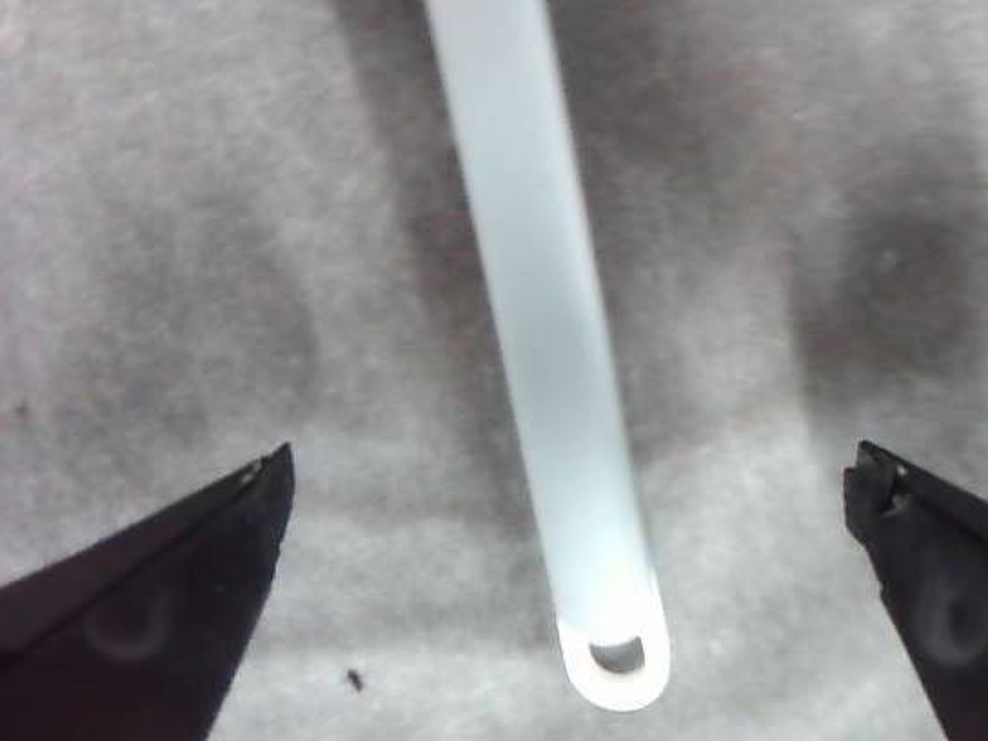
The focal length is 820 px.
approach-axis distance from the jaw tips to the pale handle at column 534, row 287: 1 inch
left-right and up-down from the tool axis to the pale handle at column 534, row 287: 0 inches to the left, then 1 inch up
